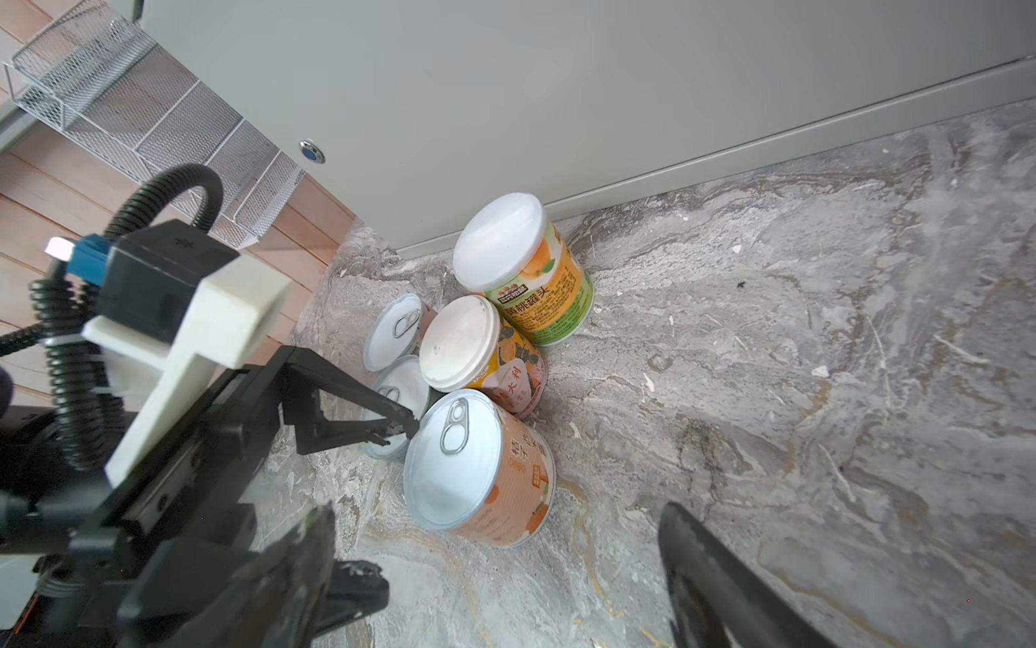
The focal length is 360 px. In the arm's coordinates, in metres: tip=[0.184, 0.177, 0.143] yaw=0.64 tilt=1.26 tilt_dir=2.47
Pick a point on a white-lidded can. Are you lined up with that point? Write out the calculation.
White-lidded can: at (480, 473)
Spot straight below the gripper: (657, 578)
Offset right in the picture ≈ -0.061 m
Offset up in the picture ≈ 0.043 m
Picture right, in the arm's axes = (cos(yaw), sin(yaw)) = (cos(0.64), sin(0.64)) = (0.802, 0.597)
Picture up, in the arm's axes = (-sin(yaw), cos(yaw)) = (-0.597, 0.802)
Move = offset right * picture right + offset up * picture up = -0.061 * (0.802, 0.597) + 0.043 * (-0.597, 0.802) = (-0.075, -0.002) m
Target = tip + move = (0.184, 0.177) + (-0.075, -0.002) = (0.109, 0.175) m
Length of the move = sqrt((-0.075)^2 + (-0.002)^2) = 0.075 m
Lined up (within 0.02 m)? 0.075 >= 0.02, so no
